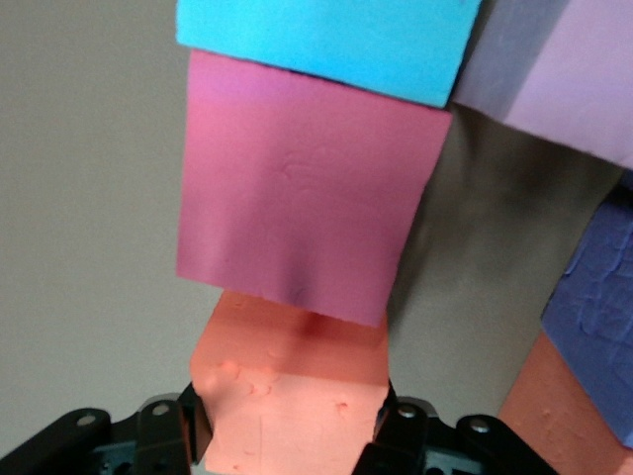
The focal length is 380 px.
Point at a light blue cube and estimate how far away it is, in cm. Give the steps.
Pixel: (326, 40)
Edges: (218, 54), (464, 54)
Apparent span = 464 − 218 = 246 px
Real span ≈ 5.2 cm
Distance = focal length × real span / apparent span = 380 × 5.2 / 246 = 8.0 cm
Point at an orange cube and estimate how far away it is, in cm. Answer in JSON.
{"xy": [298, 396], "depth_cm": 11.7}
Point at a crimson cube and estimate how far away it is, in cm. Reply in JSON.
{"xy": [306, 198], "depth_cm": 9.4}
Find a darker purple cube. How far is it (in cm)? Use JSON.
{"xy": [593, 296], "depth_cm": 13.7}
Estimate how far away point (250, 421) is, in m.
0.12
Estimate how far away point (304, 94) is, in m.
0.09
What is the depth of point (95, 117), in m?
0.15
